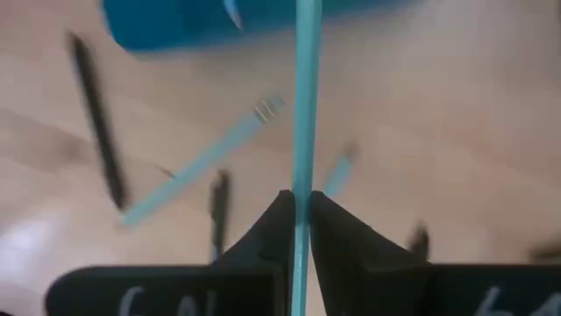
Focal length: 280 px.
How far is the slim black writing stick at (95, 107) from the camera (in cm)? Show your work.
True size ≈ 14.4 cm
Edges: (76, 36), (122, 207)
Size in pixels = sqrt((122 - 76)^2 + (207 - 36)^2) = 177 px
Depth = focal length * true size / size in pixels = 280 * 14.4 / 177 = 22.8 cm
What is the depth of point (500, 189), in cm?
20.6
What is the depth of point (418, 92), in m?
0.20
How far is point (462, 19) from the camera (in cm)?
18.1
